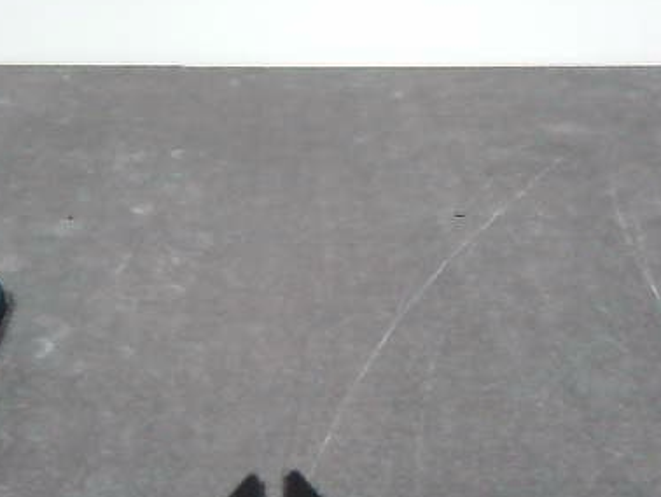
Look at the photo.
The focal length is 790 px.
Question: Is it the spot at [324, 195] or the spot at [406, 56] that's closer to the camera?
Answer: The spot at [324, 195]

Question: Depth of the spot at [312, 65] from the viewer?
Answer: 703 millimetres

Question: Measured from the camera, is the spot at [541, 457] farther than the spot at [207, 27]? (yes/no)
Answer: No

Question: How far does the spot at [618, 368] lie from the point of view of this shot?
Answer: 351 millimetres

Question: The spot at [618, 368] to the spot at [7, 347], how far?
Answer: 266 millimetres

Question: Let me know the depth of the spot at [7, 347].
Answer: 334 millimetres

